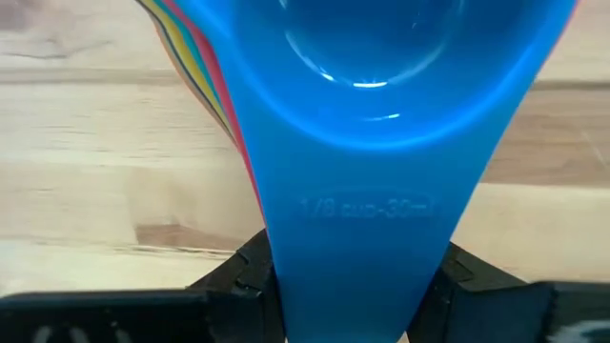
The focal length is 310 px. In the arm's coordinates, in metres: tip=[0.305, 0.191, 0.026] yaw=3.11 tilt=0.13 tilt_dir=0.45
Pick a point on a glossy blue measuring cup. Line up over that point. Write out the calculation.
Glossy blue measuring cup: at (377, 85)
Where the gripper would land: (339, 225)
Error right in the picture ≈ 0.005 m
Error up in the picture ≈ 0.053 m
Picture right, in the arm's axes = (cos(yaw), sin(yaw)) = (cos(3.11), sin(3.11)) = (-1.000, 0.032)
Picture up, in the arm's axes = (-sin(yaw), cos(yaw)) = (-0.032, -1.000)
Move = error right · picture right + error up · picture up = 0.005 · (-1.000, 0.032) + 0.053 · (-0.032, -1.000) = (-0.007, -0.053) m
Goal = tip + move = (0.305, 0.191) + (-0.007, -0.053) = (0.298, 0.138) m
Length of the move = √((-0.007)² + (-0.053)²) = 0.053 m
Lined up to begin with (within 0.02 m)? 0.053 ≥ 0.02, so no
